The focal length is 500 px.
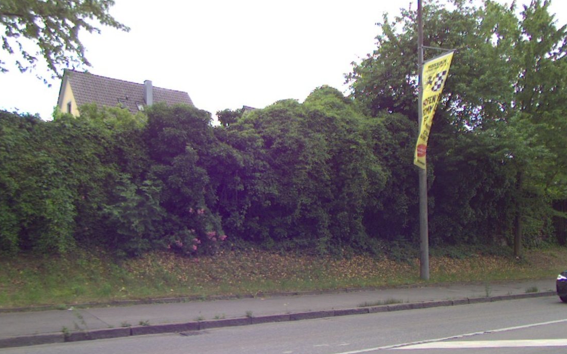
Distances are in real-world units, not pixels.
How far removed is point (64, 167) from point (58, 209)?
4.03ft

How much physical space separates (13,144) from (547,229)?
28575 mm

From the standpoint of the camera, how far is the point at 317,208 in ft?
55.2

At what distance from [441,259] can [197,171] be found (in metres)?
12.1

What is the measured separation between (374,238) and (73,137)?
37.2 feet

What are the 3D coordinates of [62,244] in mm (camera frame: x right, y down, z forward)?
(-5715, 1669, 12447)

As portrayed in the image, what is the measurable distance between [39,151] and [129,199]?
249 cm

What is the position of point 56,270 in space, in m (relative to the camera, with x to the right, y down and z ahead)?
(-5.51, 2.16, 11.63)

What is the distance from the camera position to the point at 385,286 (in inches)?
607

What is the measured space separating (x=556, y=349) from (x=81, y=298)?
28.8ft

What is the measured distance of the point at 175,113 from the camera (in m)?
14.3

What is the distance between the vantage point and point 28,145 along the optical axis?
12242 mm

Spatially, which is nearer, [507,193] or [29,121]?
[29,121]

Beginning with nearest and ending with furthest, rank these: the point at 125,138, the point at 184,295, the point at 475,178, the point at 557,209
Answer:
the point at 184,295 < the point at 125,138 < the point at 475,178 < the point at 557,209

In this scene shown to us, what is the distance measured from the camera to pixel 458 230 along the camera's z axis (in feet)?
78.5

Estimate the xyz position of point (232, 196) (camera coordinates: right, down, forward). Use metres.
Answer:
(-1.62, 0.61, 15.88)

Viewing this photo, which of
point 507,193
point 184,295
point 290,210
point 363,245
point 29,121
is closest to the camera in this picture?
point 184,295

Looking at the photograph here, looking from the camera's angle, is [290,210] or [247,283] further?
[290,210]

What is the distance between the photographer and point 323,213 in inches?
665

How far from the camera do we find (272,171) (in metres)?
15.9

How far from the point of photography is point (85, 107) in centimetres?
1405

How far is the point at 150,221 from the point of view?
14.0 metres
